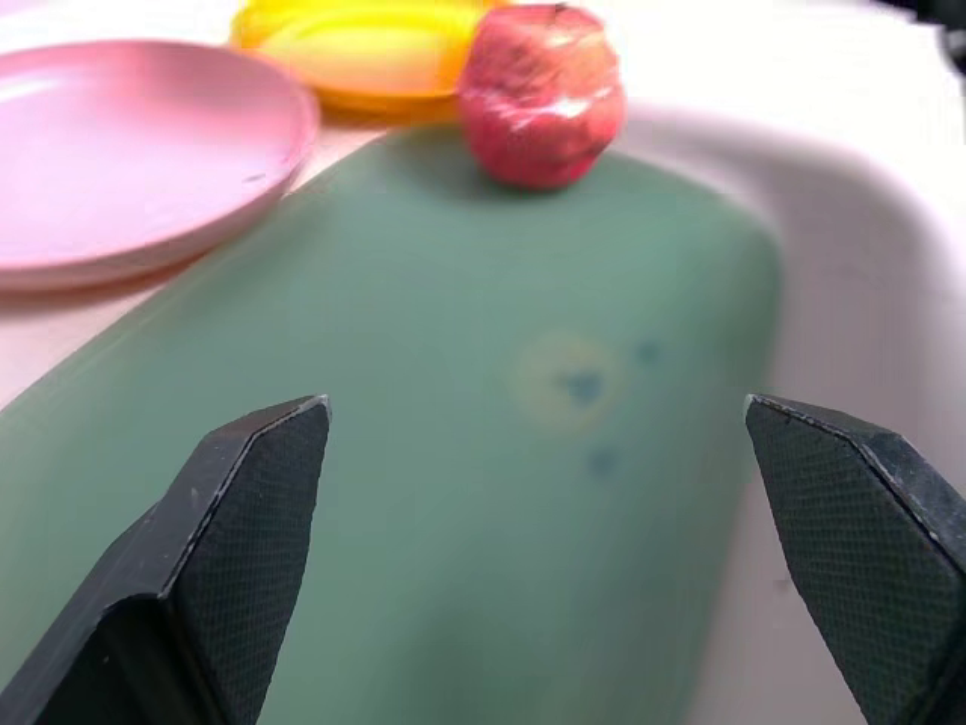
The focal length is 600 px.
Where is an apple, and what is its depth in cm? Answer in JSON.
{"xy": [541, 91], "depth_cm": 23.4}
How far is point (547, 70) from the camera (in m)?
0.230
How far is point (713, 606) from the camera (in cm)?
15.1
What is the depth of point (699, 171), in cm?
30.5
